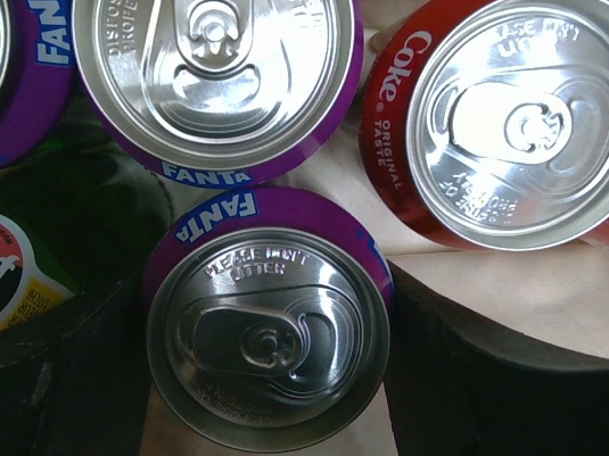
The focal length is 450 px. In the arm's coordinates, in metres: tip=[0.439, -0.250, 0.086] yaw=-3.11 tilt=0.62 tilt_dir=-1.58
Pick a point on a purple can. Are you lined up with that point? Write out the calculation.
Purple can: at (220, 42)
Spot straight below the gripper: (268, 266)
Error right in the image ≈ -0.009 m
Error up in the image ≈ 0.064 m
Image right, in the arm's axes = (cos(yaw), sin(yaw)) = (cos(-3.11), sin(-3.11)) = (-1.000, -0.032)
Image up, in the arm's axes = (-sin(yaw), cos(yaw)) = (0.032, -1.000)
Move = error right × image right + error up × image up = -0.009 × (-1.000, -0.032) + 0.064 × (0.032, -1.000) = (0.011, -0.064) m
Goal = tip + move = (0.439, -0.250) + (0.011, -0.064) = (0.450, -0.314) m
Distance to move = √(0.011² + (-0.064)²) = 0.065 m
Lined up (within 0.02 m)? 0.065 ≥ 0.02, so no
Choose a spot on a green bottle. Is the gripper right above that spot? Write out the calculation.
Green bottle: at (58, 229)
Spot straight below the gripper: (268, 266)
Error right in the image ≈ -0.058 m
Error up in the image ≈ 0.019 m
Image right, in the arm's axes = (cos(yaw), sin(yaw)) = (cos(-3.11), sin(-3.11)) = (-1.000, -0.032)
Image up, in the arm's axes = (-sin(yaw), cos(yaw)) = (0.032, -1.000)
Move = error right × image right + error up × image up = -0.058 × (-1.000, -0.032) + 0.019 × (0.032, -1.000) = (0.059, -0.017) m
Goal = tip + move = (0.439, -0.250) + (0.059, -0.017) = (0.498, -0.267) m
Distance to move = √(0.059² + (-0.017)²) = 0.061 m
Lined up (within 0.02 m)? 0.061 ≥ 0.02, so no
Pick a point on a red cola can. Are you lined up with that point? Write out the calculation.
Red cola can: at (503, 133)
Spot straight below the gripper: (268, 266)
Error right in the image ≈ 0.049 m
Error up in the image ≈ 0.047 m
Image right, in the arm's axes = (cos(yaw), sin(yaw)) = (cos(-3.11), sin(-3.11)) = (-1.000, -0.032)
Image up, in the arm's axes = (-sin(yaw), cos(yaw)) = (0.032, -1.000)
Move = error right × image right + error up × image up = 0.049 × (-1.000, -0.032) + 0.047 × (0.032, -1.000) = (-0.047, -0.049) m
Goal = tip + move = (0.439, -0.250) + (-0.047, -0.049) = (0.392, -0.299) m
Distance to move = √((-0.047)² + (-0.049)²) = 0.068 m
Lined up (within 0.02 m)? 0.068 ≥ 0.02, so no
